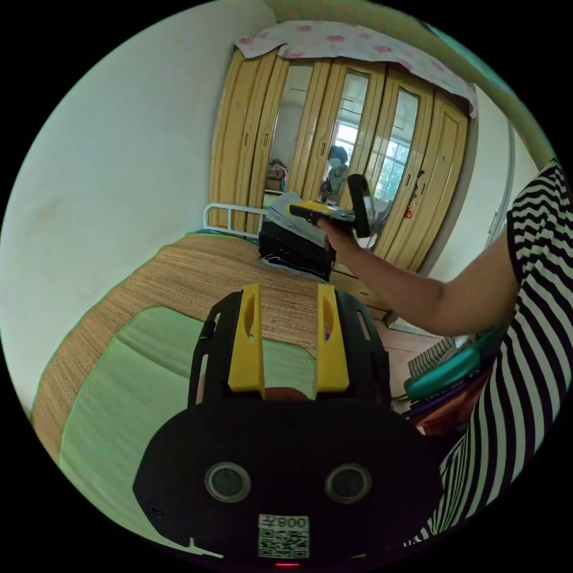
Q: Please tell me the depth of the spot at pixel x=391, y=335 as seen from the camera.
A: roughly 176.5 cm
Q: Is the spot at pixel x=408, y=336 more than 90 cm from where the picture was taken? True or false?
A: true
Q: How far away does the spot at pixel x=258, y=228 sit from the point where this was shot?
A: roughly 141.3 cm
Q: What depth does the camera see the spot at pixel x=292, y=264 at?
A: roughly 108.6 cm
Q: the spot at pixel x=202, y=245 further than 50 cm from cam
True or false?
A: true
